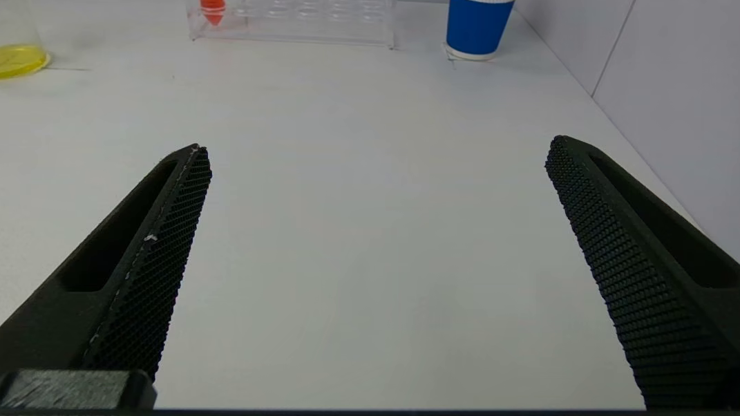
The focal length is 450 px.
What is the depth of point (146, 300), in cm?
8.5
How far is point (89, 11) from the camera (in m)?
0.570
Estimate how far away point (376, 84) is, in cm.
45.2
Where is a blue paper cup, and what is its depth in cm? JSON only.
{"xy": [480, 5], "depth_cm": 46.3}
